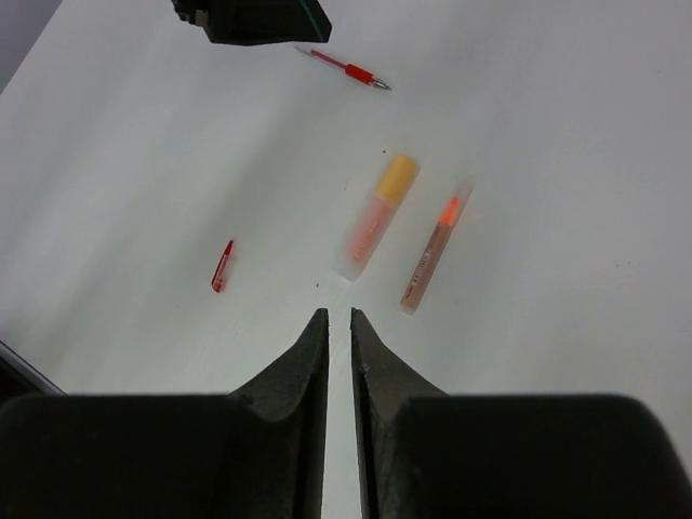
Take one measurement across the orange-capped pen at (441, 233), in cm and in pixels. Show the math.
Real span ≈ 12.3 cm
Opposite edges: (405, 311), (466, 182)
Apparent span = √((466 - 405)² + (311 - 182)²) = 143 px
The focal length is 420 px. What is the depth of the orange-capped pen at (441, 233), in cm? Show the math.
Depth = focal length · real span / apparent span = 420 · 12.3 / 143 = 36.1 cm
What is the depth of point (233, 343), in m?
0.381
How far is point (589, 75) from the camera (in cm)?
35.9
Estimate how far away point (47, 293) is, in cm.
45.4
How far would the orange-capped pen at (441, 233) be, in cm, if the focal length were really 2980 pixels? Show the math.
Depth = focal length · real span / apparent span = 2980 · 12.3 / 143 = 256.3 cm
